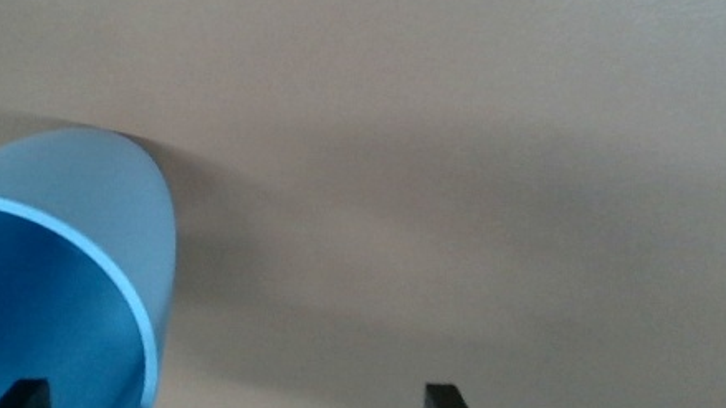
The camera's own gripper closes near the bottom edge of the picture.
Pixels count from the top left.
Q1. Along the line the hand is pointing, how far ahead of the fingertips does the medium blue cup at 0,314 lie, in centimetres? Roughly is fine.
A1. 4 centimetres

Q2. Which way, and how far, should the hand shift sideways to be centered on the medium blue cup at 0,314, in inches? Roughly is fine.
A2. 3 inches to the left

